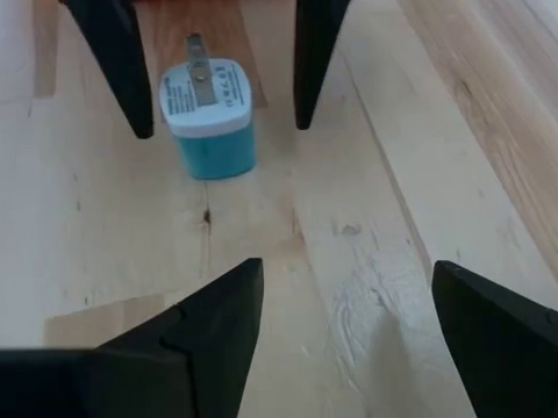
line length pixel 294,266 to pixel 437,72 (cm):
12.3
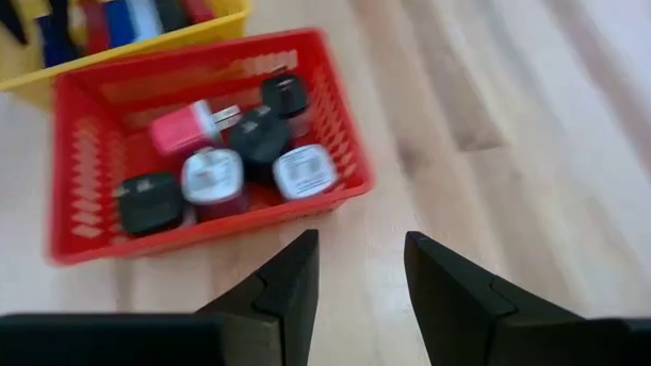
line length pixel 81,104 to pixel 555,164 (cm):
31.2
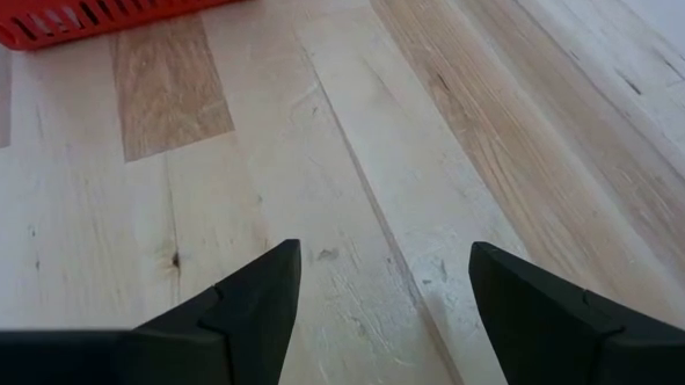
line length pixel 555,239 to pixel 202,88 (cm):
16.3
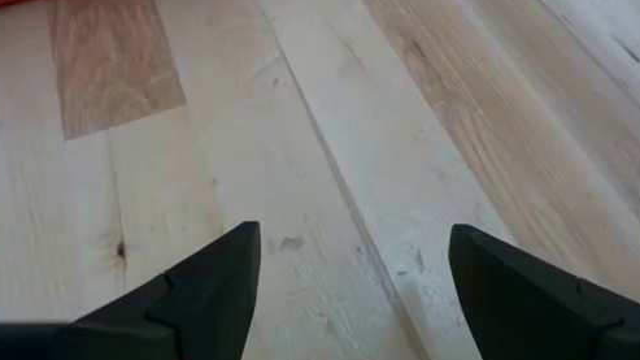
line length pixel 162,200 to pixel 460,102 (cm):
11.7
